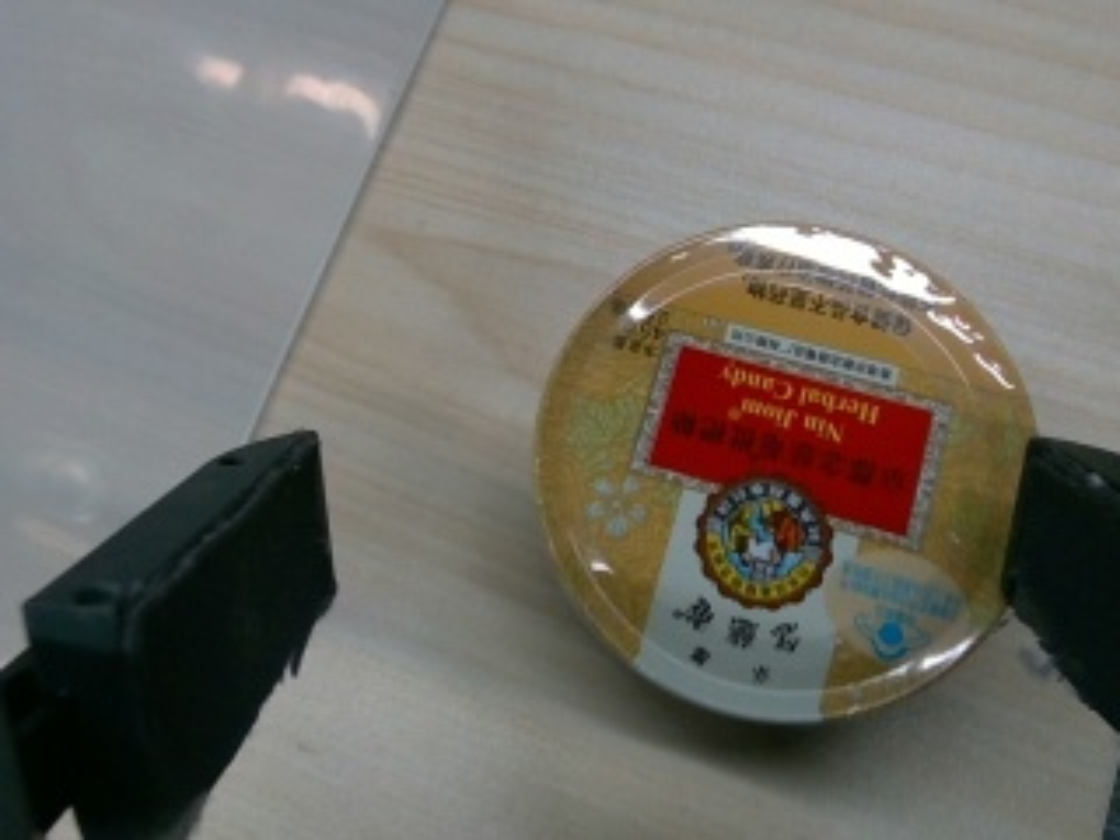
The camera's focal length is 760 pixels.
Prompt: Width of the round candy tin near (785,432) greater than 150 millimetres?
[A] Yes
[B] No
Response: B

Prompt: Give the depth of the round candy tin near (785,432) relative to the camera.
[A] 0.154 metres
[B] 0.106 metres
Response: B

